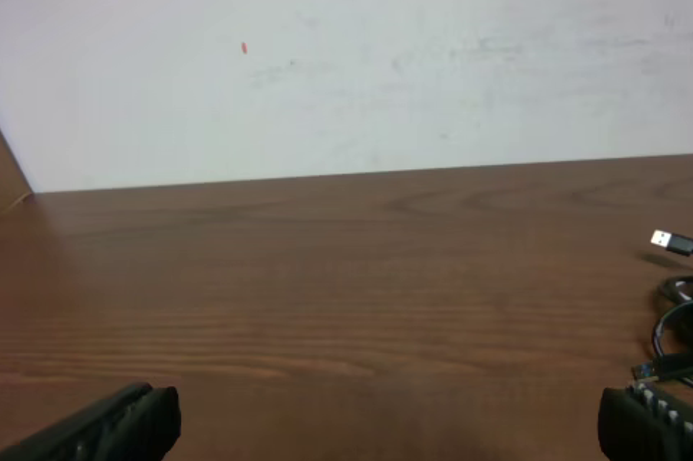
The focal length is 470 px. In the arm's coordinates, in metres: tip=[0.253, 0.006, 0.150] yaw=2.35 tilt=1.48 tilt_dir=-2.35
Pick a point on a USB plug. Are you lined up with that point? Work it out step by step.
USB plug: pixel (670, 243)
Going straight down, the gripper lands: below the image
Gap right in the image ≈ 0.213 m
Gap up in the image ≈ 0.255 m
Image right, in the arm's axes = (cos(yaw), sin(yaw)) = (cos(2.35), sin(2.35)) = (-0.703, 0.711)
Image up, in the arm's axes = (-sin(yaw), cos(yaw)) = (-0.711, -0.703)
Move = gap right × image right + gap up × image up = 0.213 × (-0.703, 0.711) + 0.255 × (-0.711, -0.703) = (-0.331, -0.028) m
Target = tip + move = (0.253, 0.006) + (-0.331, -0.028) = (-0.078, -0.022) m
Length of the move = √((-0.331)² + (-0.028)²) = 0.332 m
Lined up (within 0.02 m)? 0.332 ≥ 0.02, so no
